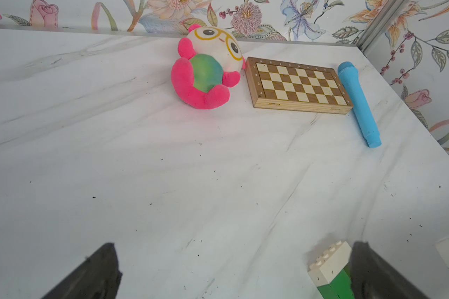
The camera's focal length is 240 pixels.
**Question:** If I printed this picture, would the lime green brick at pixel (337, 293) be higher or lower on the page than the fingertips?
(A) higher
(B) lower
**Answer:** B

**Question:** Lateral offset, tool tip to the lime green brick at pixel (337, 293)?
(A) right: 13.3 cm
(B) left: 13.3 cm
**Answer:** A

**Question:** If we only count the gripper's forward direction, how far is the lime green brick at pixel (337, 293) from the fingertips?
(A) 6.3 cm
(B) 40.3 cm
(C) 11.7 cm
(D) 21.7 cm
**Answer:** C

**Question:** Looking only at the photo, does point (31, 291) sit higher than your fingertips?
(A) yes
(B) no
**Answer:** B

